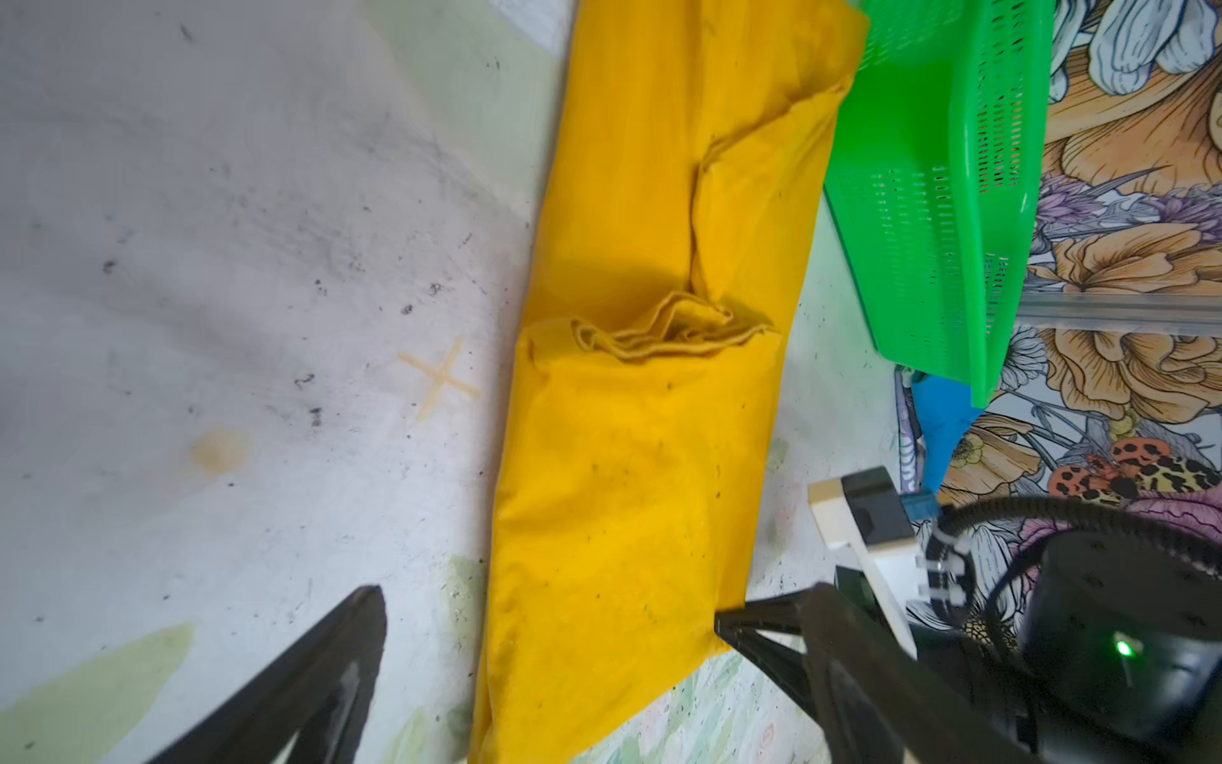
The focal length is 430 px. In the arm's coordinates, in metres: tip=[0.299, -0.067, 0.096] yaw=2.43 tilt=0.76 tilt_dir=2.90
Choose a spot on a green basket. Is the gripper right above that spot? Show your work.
Green basket: at (944, 113)
Where the gripper would land: (438, 487)
Gap right in the picture: about 0.256 m
Gap up in the picture: about 0.159 m
Picture right, in the arm's axes = (cos(yaw), sin(yaw)) = (cos(2.43), sin(2.43)) = (-0.757, 0.653)
Picture up, in the arm's axes = (-sin(yaw), cos(yaw)) = (-0.653, -0.757)
Move = gap right * picture right + gap up * picture up = 0.256 * (-0.757, 0.653) + 0.159 * (-0.653, -0.757) = (-0.298, 0.047) m
Goal = tip + move = (0.299, -0.067) + (-0.298, 0.047) = (0.001, -0.020) m
Distance to move = sqrt((-0.298)^2 + 0.047^2) = 0.302 m
Lined up (within 0.02 m)? 0.302 >= 0.02, so no
